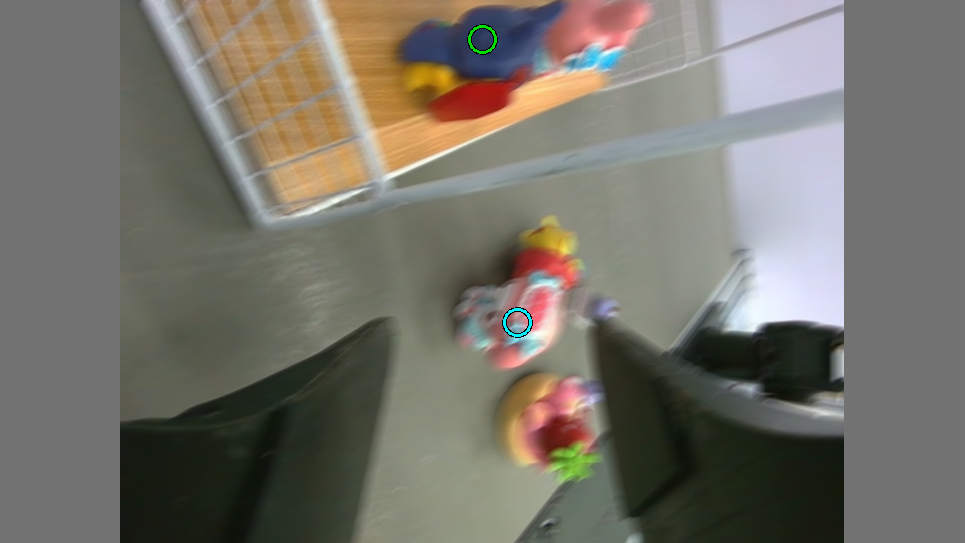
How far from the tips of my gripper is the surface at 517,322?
2.6 inches
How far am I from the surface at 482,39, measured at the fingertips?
4.5 inches
